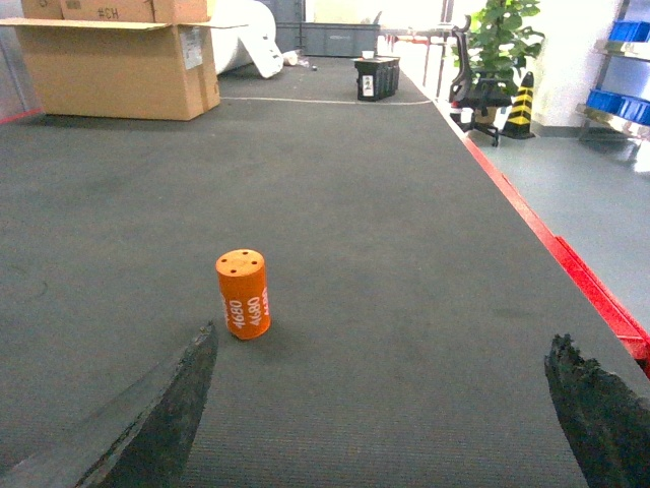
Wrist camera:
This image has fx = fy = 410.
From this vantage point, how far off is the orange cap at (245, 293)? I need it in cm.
38.0cm
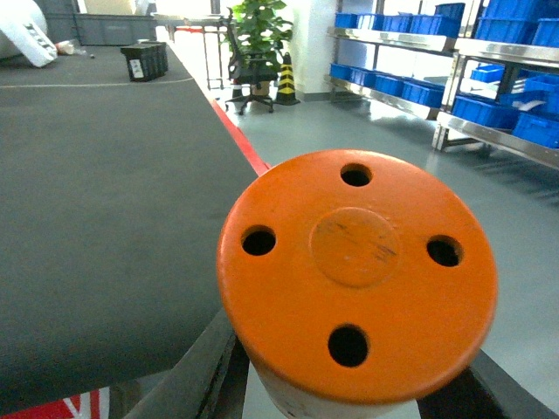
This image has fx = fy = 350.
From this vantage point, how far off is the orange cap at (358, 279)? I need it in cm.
6.4cm
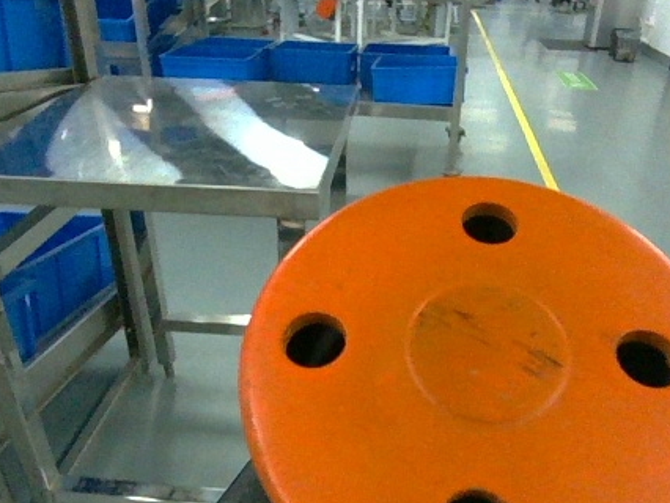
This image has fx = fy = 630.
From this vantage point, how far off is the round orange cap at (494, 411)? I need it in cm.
6.4cm
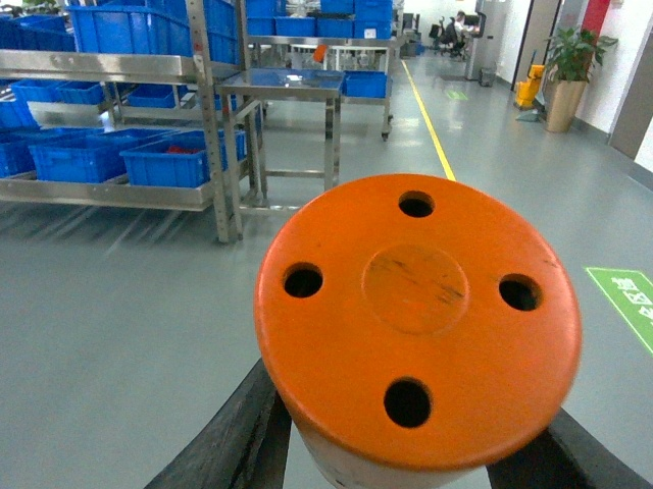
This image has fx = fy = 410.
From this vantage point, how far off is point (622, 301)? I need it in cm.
181.7cm
